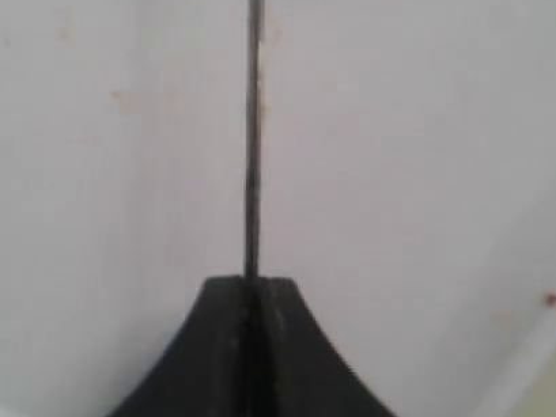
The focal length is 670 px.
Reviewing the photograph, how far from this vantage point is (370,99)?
0.426 ft

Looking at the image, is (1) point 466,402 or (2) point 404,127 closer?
(2) point 404,127

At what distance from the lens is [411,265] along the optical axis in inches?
5.68

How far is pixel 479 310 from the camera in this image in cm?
14.9

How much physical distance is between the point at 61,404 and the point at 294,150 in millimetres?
77

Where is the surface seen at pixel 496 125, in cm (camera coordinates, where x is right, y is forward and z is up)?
(4.3, 13.4, 1.6)

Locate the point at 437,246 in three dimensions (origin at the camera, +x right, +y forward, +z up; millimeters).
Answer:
(33, 143, -8)

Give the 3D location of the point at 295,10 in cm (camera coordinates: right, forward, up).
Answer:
(0.3, 12.2, 3.7)

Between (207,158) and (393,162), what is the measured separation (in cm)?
3.7

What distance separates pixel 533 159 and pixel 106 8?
3.48 inches

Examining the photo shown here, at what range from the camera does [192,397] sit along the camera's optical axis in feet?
0.262

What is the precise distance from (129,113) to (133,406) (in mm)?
65

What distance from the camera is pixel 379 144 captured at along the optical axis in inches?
5.26

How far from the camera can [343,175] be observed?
0.136 meters

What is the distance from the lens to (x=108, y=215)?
0.444 ft

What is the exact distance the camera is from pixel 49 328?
0.473ft

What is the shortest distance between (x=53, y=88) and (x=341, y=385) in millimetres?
78

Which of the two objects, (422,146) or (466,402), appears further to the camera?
(466,402)

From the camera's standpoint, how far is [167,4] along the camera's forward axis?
0.393 feet

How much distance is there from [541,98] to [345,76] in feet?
0.126

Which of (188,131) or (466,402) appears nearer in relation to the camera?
(188,131)
